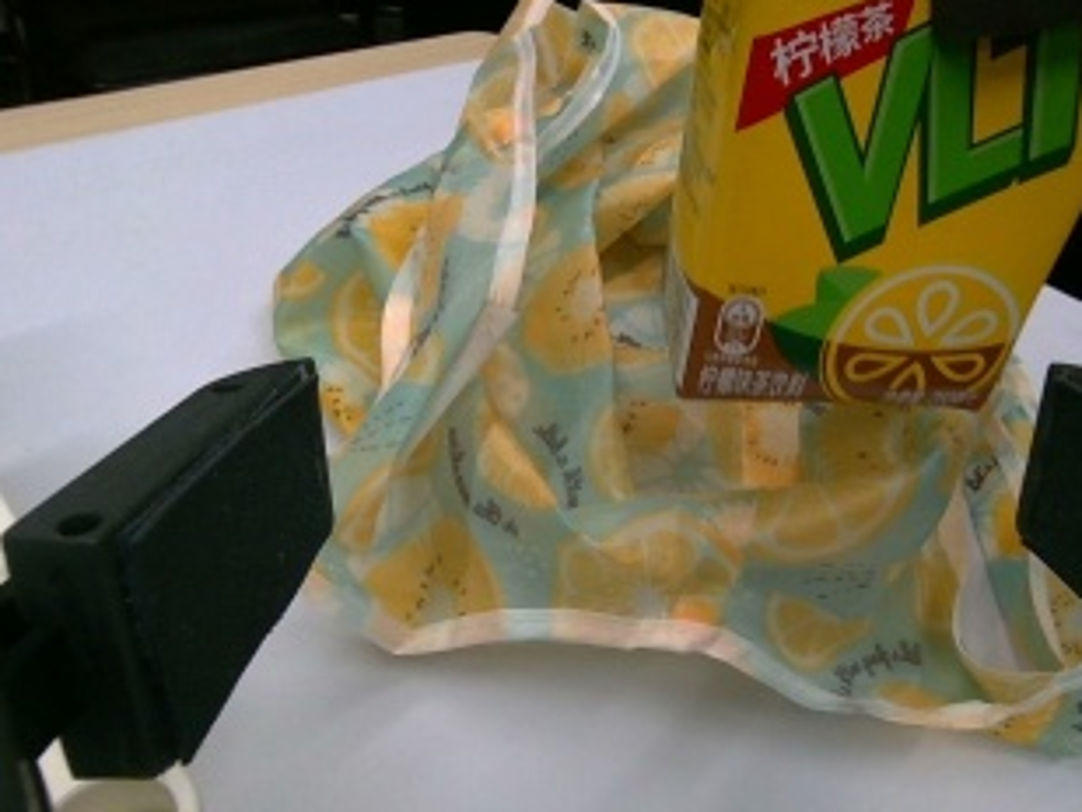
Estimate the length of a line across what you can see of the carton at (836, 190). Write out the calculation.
Physical size ≈ 6.8 cm
Edge pixels: (681, 173), (1074, 216)
Apparent size = √((1074 - 681)² + (216 - 173)²) = 395 px
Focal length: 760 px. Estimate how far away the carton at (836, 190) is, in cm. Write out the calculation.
Depth = focal length × physical size / apparent size = 760 × 6.8 / 395 = 13.1 cm
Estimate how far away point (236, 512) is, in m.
0.073
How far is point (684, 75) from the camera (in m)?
0.292
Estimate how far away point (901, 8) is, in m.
0.110
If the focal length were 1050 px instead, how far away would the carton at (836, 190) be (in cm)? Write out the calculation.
Depth = focal length × physical size / apparent size = 1050 × 6.8 / 395 = 18.1 cm
